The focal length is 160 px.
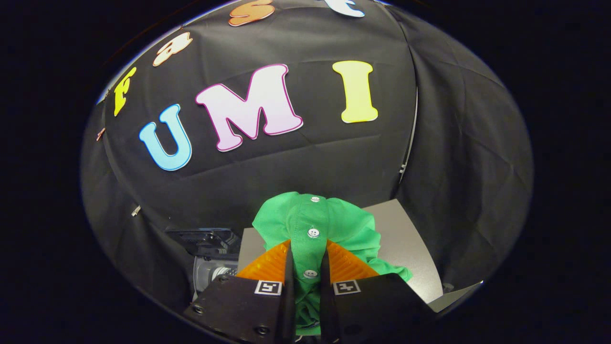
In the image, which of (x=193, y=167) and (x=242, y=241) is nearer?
(x=242, y=241)

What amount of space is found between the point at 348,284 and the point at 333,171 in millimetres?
657

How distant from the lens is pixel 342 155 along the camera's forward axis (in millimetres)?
656

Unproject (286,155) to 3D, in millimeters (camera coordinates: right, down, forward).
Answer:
(-94, -105, 620)

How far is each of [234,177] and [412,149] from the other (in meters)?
0.87

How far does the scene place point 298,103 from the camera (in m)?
0.49

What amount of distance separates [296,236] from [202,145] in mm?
619

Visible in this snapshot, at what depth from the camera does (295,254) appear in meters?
0.10

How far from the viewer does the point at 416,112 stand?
21.51 inches

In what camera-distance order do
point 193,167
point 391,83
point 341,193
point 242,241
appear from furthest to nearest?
point 341,193
point 193,167
point 391,83
point 242,241

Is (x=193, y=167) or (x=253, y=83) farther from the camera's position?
(x=193, y=167)

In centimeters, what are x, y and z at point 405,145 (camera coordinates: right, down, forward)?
(48.0, -19.4, 66.6)

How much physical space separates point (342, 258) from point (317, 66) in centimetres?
59.7

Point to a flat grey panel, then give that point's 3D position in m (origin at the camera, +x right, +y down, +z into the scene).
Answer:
[411, 238], at (0.200, 0.136, 0.239)

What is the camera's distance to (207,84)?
371mm

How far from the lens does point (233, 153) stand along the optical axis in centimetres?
57.0

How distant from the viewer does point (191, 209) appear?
701 millimetres

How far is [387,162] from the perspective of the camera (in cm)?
72.1

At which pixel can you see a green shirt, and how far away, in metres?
(317,224), 0.126 metres
